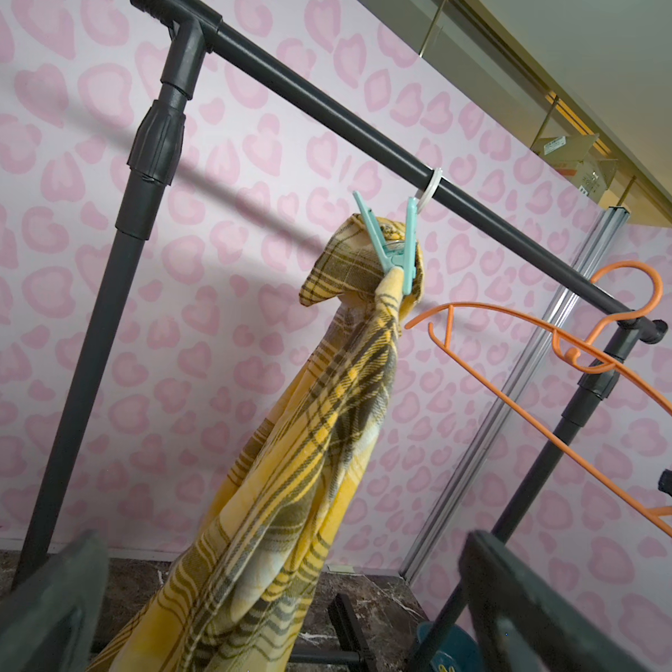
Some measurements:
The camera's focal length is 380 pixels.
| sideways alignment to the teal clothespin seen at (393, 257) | 3 in to the right |
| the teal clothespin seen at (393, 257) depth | 10 in |
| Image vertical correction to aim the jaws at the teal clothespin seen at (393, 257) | Up |
